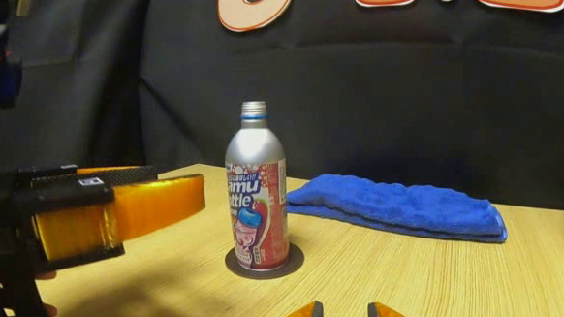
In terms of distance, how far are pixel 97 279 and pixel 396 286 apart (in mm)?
357

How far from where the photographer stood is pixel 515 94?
37.5 centimetres

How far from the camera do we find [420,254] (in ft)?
1.12

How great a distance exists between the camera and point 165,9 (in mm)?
873

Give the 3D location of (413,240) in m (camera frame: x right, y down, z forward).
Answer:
(0.175, 0.127, 0.377)

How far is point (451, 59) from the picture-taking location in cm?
42.9

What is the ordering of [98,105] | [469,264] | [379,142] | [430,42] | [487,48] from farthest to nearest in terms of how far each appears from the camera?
[98,105], [379,142], [430,42], [487,48], [469,264]

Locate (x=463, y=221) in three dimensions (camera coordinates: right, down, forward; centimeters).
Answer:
(24.5, 9.7, 36.0)

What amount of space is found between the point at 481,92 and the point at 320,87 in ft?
1.00

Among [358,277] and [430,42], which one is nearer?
[358,277]

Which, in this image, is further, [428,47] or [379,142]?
[379,142]

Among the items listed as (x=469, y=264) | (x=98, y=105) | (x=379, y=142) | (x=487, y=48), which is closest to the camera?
(x=469, y=264)

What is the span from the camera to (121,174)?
0.674ft

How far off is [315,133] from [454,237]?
361 millimetres

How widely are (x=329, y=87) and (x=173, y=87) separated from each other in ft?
1.73

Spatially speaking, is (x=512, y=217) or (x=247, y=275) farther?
(x=512, y=217)

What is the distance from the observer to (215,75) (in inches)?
29.92

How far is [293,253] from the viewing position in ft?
1.21

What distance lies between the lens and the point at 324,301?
269mm

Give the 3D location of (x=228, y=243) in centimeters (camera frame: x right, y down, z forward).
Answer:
(-7.7, 13.0, 40.6)

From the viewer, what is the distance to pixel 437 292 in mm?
258

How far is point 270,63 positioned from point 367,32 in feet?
0.75

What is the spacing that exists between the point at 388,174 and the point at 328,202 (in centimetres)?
16.4
